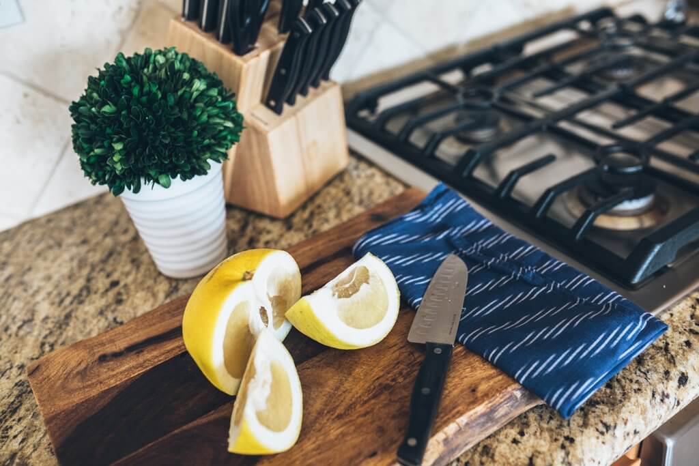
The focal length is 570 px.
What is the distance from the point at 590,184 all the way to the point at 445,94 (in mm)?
393

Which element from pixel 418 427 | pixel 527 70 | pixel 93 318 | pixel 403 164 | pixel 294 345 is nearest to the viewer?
pixel 418 427

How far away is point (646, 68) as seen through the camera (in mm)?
1117

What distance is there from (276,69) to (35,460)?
1.65 ft

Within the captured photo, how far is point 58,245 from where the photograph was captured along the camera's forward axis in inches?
31.7

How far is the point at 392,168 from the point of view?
0.89 meters

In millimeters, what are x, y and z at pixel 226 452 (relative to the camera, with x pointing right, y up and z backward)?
(-105, -189, -494)

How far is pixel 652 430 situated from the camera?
55 cm

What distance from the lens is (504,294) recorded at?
619 mm

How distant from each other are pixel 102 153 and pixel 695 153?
774 millimetres

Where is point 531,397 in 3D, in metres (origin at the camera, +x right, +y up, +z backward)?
(0.17, -0.15, -0.54)

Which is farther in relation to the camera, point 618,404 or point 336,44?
point 336,44

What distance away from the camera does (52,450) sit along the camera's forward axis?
21.4 inches

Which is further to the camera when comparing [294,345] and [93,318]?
[93,318]

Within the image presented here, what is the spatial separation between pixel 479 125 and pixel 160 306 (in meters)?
0.57

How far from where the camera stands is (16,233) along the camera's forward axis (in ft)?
2.70

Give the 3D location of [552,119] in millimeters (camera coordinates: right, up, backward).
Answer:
(317, 178, -896)

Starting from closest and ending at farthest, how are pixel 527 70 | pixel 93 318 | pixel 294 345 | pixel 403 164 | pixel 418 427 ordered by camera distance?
pixel 418 427
pixel 294 345
pixel 93 318
pixel 403 164
pixel 527 70

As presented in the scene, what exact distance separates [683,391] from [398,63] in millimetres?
791

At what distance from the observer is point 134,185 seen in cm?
59

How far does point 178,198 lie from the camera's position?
64 cm

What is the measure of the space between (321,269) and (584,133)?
552 mm

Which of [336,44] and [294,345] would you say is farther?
[336,44]
